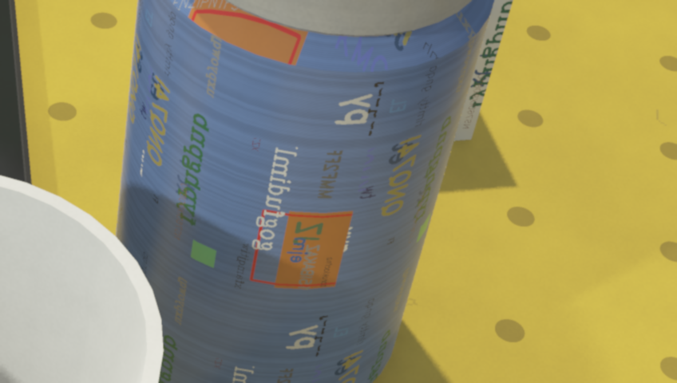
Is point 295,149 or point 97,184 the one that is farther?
point 97,184

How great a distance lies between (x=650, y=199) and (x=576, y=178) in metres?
0.024

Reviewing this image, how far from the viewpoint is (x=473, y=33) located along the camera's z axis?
32.6 cm

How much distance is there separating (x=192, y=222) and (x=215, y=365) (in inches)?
1.76

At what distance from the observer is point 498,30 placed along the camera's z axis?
0.457 meters

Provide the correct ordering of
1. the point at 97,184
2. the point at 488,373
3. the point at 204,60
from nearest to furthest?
the point at 204,60
the point at 488,373
the point at 97,184

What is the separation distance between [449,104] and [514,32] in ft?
0.674

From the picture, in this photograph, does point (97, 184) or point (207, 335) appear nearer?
point (207, 335)

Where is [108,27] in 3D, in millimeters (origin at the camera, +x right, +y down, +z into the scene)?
(-75, -53, 500)

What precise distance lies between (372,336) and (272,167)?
7.1cm

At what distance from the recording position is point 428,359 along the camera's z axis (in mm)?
419

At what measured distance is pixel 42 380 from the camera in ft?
1.099

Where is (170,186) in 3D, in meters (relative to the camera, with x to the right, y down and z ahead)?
(-0.038, -0.001, 0.346)

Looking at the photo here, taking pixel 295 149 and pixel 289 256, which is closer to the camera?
pixel 295 149

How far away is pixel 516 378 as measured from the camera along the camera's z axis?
1.376 feet

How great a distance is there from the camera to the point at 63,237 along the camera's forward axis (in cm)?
31.3

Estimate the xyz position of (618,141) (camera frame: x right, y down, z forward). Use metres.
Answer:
(0.091, -0.016, 0.501)

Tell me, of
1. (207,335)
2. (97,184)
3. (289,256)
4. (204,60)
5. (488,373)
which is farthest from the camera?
(97,184)

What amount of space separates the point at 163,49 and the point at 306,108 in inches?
1.37

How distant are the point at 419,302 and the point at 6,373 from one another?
0.444 ft

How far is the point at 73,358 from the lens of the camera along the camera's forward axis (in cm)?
32.5

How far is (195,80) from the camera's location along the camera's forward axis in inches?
12.66

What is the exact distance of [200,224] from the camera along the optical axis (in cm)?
34.6
